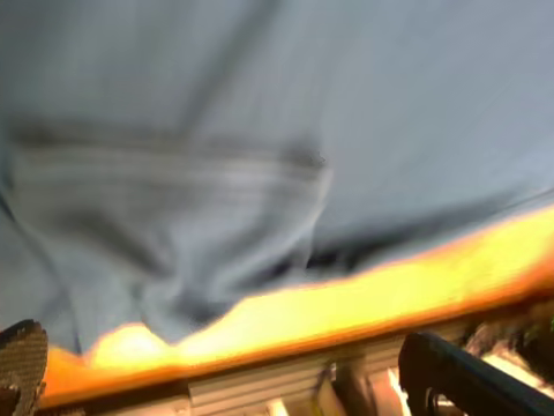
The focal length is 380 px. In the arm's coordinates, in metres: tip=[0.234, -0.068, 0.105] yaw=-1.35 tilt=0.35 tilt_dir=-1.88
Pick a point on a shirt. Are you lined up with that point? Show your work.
Shirt: at (166, 198)
Spot straight below the gripper: (155, 142)
Offset right in the image ≈ 0.004 m
Offset up in the image ≈ -0.035 m
Image right, in the arm's axes = (cos(yaw), sin(yaw)) = (cos(-1.35), sin(-1.35)) = (0.219, -0.976)
Image up, in the arm's axes = (-sin(yaw), cos(yaw)) = (0.976, 0.219)
Move = offset right × image right + offset up × image up = 0.004 × (0.219, -0.976) + (-0.035) × (0.976, 0.219) = (-0.033, -0.012) m
Goal = tip + move = (0.234, -0.068) + (-0.033, -0.012) = (0.201, -0.080) m
Length of the move = √((-0.033)² + (-0.012)²) = 0.035 m
Lined up (within 0.02 m)? 0.035 ≥ 0.02, so no
